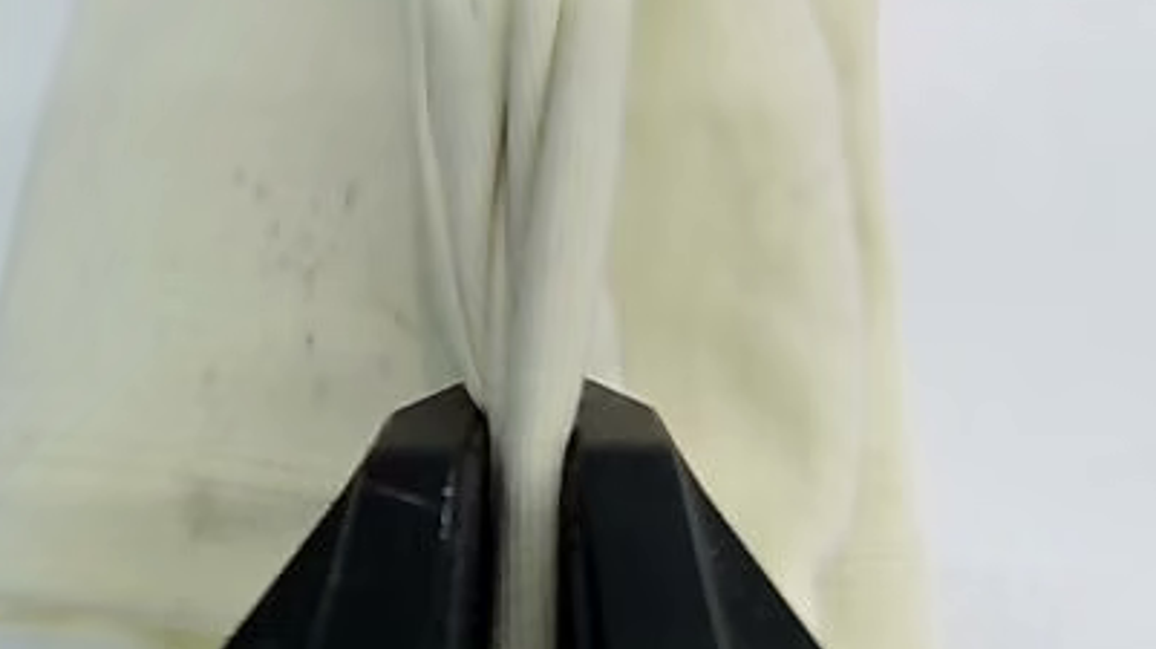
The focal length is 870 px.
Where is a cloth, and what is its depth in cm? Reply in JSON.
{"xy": [465, 73], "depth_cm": 9.4}
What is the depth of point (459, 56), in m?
0.094
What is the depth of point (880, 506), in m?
0.136
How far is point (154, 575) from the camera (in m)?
0.140
